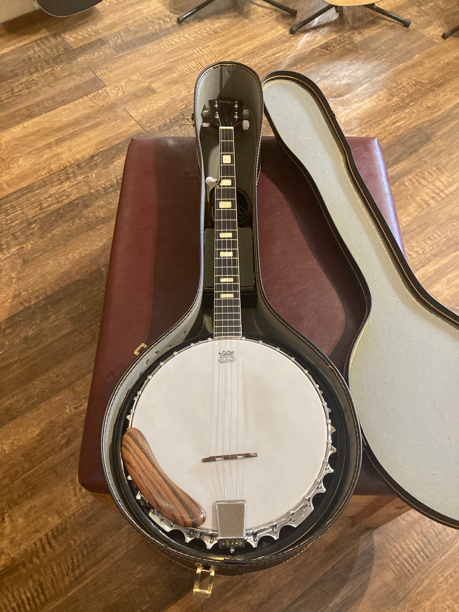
In this image, which is closer: the black metal stand leg at (310,19) or the maroon leather bench? Reply in plain English.
Answer:
Comparing the black metal stand leg at (310,19) with the maroon leather bench, the nearer to the camera is the maroon leather bench.
Which is the closer of the two, the banjo bridge or the point at (382,382)? Reply in plain English.
Answer:
Comparing the banjo bridge with the point at (382,382), the nearer to the camera is the banjo bridge.
Looking at this photo, is the point at (401,168) or the banjo neck farther from where the picture was taken? Reply in plain English.
Answer:
For the point at (401,168) versus the banjo neck, the deeper object is the point at (401,168).
Guess how far the point at (387,442) is from the lens. I need it in meters. Reply in plain English.
Answer:
From the look of it, the point at (387,442) is 0.885 m from the camera.
Measure how far the black metal stand leg at (310,19) and the maroon leather bench at (174,284) are from each other. I need it in meters. Reply in plain English.
Answer:
distance from the black metal stand leg at (310,19) to the maroon leather bench at (174,284) is roughly 1.436 m
What's the depth to the point at (233,299) (meters)? Reply in plain English.
Answer:
The point at (233,299) appears at a camera distance of 0.933 m.
